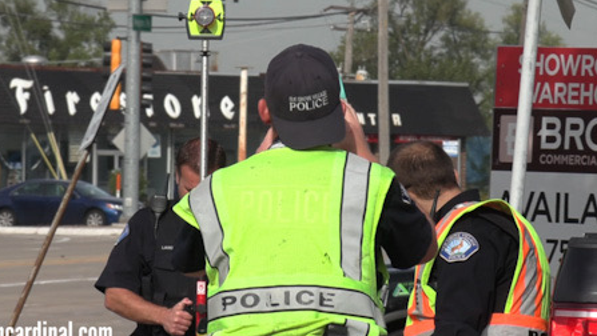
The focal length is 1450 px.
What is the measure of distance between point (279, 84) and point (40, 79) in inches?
1881

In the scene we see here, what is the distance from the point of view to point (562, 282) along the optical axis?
4.51 meters

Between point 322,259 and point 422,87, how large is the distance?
179 ft

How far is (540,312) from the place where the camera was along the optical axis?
4.84 m

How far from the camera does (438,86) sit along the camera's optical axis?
5811cm

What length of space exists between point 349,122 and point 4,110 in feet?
153

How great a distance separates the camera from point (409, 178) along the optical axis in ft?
16.7

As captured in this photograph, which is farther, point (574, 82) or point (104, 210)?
point (104, 210)

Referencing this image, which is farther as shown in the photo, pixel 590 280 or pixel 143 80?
pixel 143 80

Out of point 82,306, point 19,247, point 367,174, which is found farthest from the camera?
point 19,247

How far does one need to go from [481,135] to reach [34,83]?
1799cm

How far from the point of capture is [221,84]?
5391cm

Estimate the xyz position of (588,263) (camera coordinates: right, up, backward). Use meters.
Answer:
(0.90, -0.30, -4.48)

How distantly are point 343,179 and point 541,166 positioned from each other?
17.7ft

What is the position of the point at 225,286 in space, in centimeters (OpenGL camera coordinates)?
(-18, -30, -363)

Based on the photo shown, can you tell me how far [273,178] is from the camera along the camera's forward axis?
363 cm

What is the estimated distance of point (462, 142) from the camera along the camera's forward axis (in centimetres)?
5853

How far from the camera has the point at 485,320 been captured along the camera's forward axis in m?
4.72

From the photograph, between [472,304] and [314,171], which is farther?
[472,304]

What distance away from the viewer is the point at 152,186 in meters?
54.2

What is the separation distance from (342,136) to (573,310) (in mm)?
1161

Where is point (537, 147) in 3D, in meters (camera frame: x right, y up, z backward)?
(1.47, 0.13, -8.87)

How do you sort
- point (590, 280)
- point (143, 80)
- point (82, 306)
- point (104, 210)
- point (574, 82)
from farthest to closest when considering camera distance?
point (104, 210)
point (143, 80)
point (82, 306)
point (574, 82)
point (590, 280)
